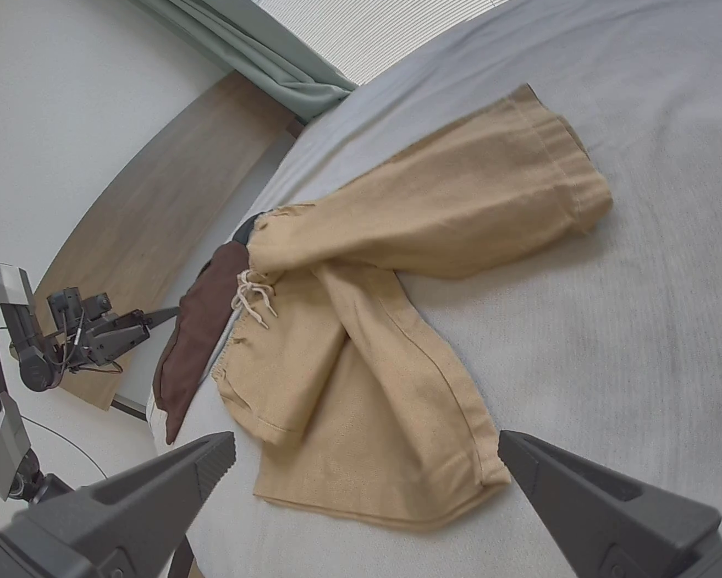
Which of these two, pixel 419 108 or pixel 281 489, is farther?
pixel 419 108

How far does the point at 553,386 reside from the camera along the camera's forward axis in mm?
116

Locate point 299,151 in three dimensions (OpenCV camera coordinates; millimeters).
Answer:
(-230, -516, 999)

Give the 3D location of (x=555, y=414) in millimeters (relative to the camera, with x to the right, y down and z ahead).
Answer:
(90, 58, 109)

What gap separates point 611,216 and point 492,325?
98mm

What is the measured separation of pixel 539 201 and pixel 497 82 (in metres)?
0.29

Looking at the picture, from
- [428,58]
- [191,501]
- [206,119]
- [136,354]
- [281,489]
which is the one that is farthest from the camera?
[206,119]

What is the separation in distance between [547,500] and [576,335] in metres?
0.09

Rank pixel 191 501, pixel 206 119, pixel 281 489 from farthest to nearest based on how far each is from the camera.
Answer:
pixel 206 119 > pixel 281 489 > pixel 191 501

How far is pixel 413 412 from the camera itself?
0.13 metres

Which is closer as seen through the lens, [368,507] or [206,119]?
[368,507]

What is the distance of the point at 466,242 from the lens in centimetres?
16.4

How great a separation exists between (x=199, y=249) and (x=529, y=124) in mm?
1090

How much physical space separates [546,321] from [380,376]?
96 mm

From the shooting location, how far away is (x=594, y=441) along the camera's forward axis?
9.0 centimetres

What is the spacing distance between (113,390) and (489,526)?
1065 mm

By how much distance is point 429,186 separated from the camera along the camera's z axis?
24.8 cm

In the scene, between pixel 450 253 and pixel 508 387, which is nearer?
pixel 508 387

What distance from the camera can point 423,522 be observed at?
11.8 centimetres

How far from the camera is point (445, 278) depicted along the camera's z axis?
0.664 feet

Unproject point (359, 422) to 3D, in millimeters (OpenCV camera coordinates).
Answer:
(-1, 91, 183)

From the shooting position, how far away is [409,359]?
0.515 feet

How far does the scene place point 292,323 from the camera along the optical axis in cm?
29.9
